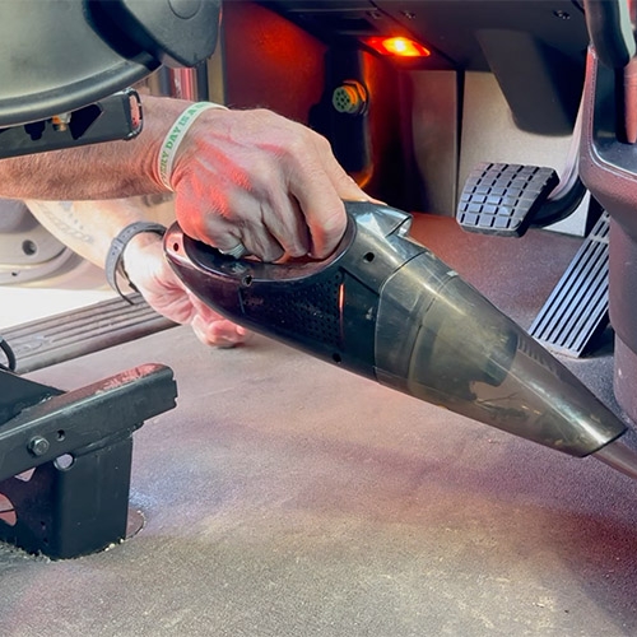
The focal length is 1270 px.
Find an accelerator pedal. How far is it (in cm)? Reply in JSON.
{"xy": [579, 298], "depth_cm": 114.7}
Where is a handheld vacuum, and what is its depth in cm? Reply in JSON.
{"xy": [429, 345], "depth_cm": 77.0}
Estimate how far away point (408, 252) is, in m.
0.78
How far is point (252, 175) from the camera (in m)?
0.76
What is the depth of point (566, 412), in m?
0.76
